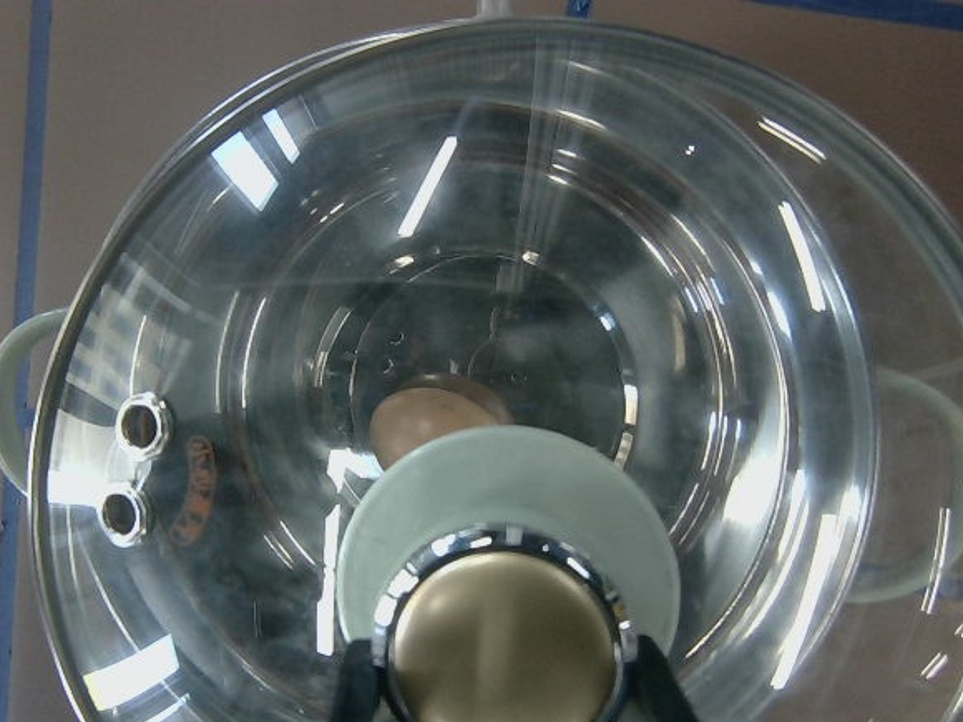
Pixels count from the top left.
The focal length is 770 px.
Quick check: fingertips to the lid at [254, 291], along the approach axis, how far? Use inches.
Approx. 4.2 inches.

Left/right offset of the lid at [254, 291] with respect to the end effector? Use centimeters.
Should be 7.5 centimeters to the left.

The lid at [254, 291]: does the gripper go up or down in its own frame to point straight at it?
The gripper should go up.

